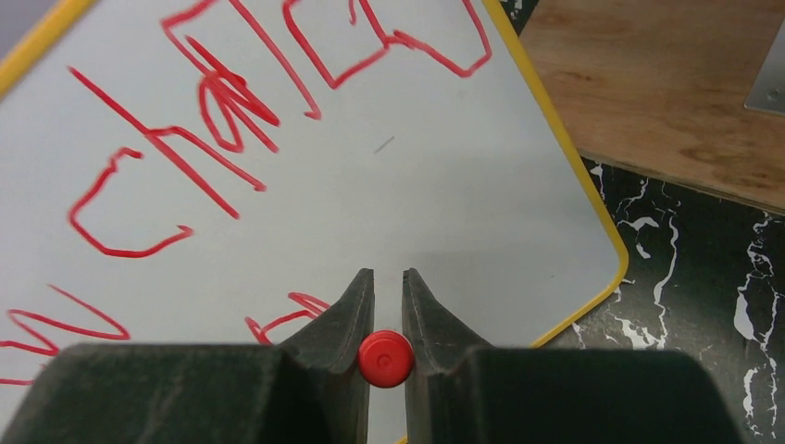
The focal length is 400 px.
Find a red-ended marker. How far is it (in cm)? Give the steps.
Pixel: (385, 353)
Edge pixels: (385, 330), (385, 387)
Span in pixels = 387 - 330 = 57 px
Real span ~ 1.2 cm
Depth = focal length * real span / span in pixels = 400 * 1.2 / 57 = 8.4 cm
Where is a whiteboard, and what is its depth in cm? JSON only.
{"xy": [257, 147], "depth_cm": 16.5}
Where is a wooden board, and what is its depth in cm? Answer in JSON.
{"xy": [647, 64], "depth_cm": 29.7}
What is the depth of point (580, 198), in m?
0.215
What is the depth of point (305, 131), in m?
0.167
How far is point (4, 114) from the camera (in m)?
0.139
